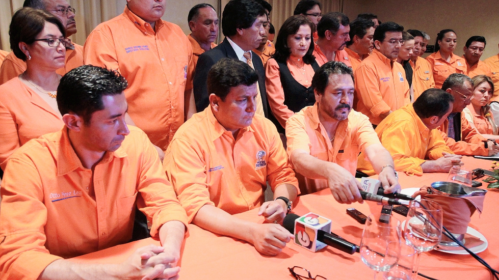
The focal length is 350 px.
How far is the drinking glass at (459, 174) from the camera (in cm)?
167.1
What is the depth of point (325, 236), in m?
1.209
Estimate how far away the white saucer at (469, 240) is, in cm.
128.4
